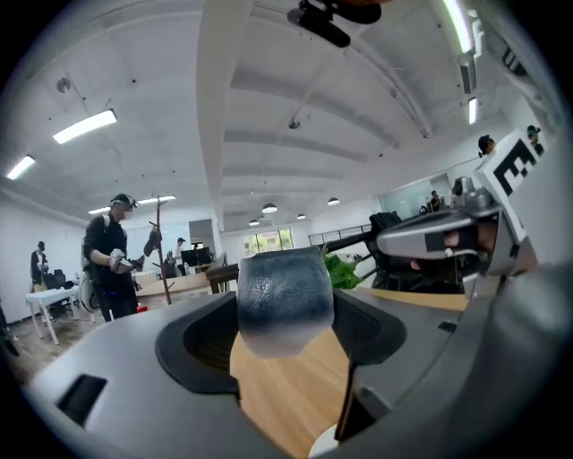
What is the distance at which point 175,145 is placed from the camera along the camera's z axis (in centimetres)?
247.4

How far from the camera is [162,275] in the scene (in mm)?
982

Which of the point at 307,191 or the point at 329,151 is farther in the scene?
the point at 307,191

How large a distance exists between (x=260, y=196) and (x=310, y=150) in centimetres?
366.6

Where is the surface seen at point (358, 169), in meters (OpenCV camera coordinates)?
(3.607, -2.832, 5.892)

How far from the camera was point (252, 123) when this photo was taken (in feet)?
8.615

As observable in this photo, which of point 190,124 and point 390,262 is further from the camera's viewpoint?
point 190,124

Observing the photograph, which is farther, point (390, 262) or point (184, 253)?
point (184, 253)

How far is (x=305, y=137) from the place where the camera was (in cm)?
344.7

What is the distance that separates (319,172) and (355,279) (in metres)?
6.120

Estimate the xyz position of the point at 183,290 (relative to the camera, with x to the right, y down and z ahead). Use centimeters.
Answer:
(-106.9, 65.7, 114.5)

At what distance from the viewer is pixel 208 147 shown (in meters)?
1.176

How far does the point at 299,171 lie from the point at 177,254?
5.378m

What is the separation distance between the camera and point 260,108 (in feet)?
7.362

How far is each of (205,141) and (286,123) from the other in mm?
2557

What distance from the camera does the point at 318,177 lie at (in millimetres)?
5878

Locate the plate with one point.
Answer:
[324, 446]

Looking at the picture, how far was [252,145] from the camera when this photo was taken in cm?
337.0
